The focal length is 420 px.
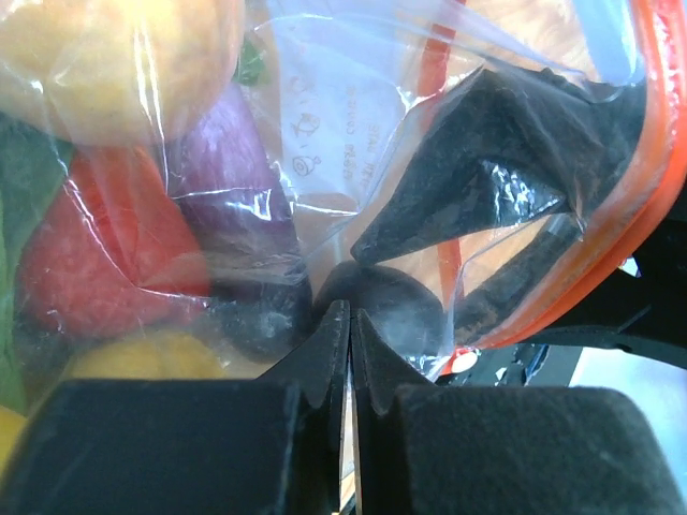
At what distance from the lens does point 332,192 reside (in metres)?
0.166

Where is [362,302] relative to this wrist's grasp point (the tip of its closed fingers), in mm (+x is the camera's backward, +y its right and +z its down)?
(-9, 5, -3)

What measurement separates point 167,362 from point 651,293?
6.99 inches

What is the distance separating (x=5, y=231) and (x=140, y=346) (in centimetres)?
5.1

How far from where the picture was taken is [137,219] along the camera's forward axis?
142 millimetres

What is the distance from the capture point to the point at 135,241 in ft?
0.465

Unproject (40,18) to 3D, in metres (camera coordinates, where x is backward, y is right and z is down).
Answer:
(-0.107, -0.080, -0.063)

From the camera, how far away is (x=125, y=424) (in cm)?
3.2

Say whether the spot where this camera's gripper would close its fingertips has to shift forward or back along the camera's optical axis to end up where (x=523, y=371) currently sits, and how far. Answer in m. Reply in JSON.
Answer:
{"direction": "forward", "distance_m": 0.195}

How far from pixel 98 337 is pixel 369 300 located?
0.306 feet

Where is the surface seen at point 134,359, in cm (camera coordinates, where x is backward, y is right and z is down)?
(-13.6, -7.1, 3.2)

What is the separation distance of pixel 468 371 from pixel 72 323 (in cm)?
25.0

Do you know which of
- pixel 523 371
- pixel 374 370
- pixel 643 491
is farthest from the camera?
pixel 523 371

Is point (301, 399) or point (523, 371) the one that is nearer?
point (301, 399)

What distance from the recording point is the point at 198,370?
0.146m

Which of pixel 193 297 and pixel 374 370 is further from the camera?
pixel 193 297

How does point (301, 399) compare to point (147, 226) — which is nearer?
point (301, 399)

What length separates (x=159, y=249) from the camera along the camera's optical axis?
14.7cm

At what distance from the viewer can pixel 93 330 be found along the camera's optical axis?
136 millimetres

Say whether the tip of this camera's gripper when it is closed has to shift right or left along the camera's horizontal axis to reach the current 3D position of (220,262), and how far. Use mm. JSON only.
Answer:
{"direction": "left", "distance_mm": 48}

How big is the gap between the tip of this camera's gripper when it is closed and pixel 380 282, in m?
0.019

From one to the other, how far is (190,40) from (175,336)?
0.320 feet

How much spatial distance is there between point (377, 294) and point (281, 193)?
5.4 cm

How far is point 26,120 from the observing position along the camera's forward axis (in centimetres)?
11.6

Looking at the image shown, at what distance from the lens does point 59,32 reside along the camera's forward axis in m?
0.110

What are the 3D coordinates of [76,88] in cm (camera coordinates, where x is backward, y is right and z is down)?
(-11.7, -7.7, -4.9)

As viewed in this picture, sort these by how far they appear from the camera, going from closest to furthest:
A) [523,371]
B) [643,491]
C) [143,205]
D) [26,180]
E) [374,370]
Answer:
[643,491] → [374,370] → [26,180] → [143,205] → [523,371]
